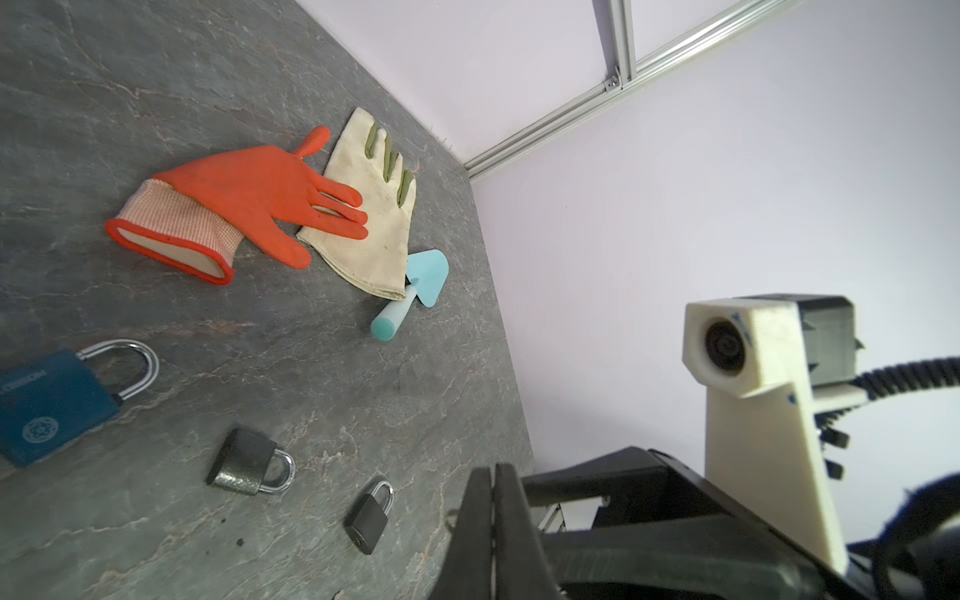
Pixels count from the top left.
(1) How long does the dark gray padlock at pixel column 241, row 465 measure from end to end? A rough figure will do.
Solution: Somewhere around 5 cm.
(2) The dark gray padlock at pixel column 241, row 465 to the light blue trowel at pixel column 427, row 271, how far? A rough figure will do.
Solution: I get 30 cm.
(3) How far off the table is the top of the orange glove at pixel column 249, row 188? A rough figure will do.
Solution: It reaches 3 cm.
